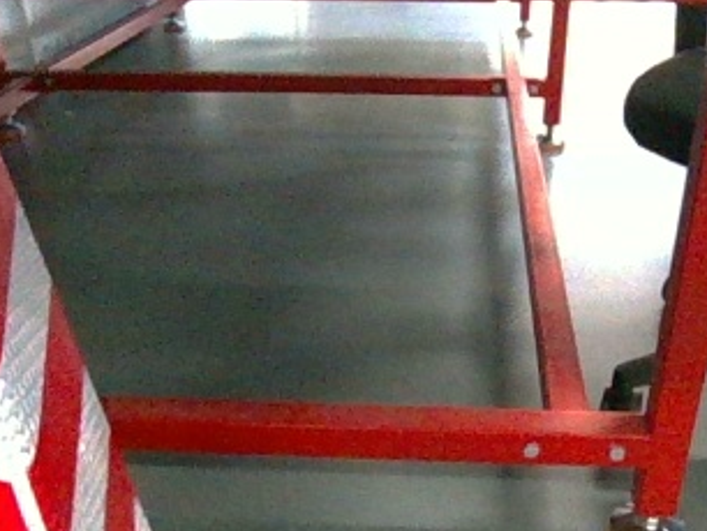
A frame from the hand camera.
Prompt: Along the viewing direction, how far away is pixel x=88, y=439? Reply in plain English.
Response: The camera sees pixel x=88, y=439 at a depth of 64.0 cm.

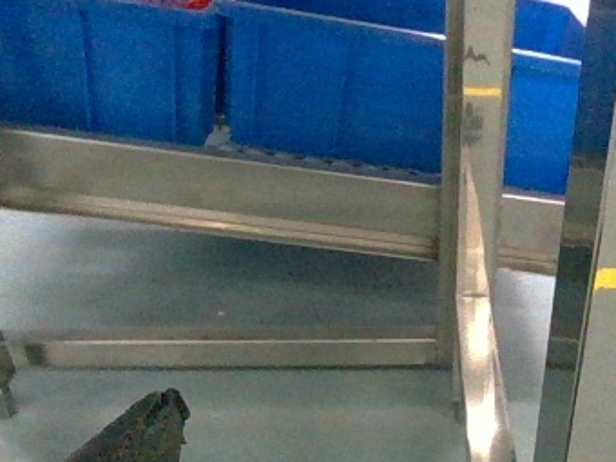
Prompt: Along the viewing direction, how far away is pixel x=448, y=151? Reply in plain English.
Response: The camera sees pixel x=448, y=151 at a depth of 75.5 cm.

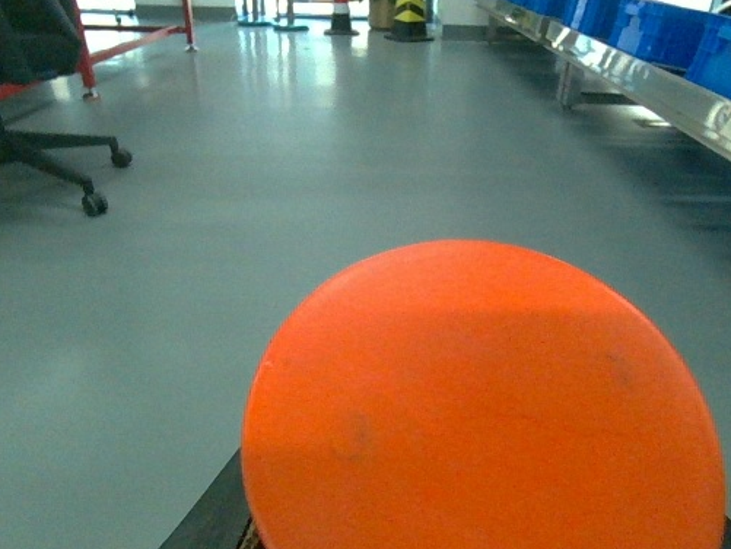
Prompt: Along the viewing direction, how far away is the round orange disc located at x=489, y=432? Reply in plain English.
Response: The camera sees the round orange disc located at x=489, y=432 at a depth of 6.1 cm.

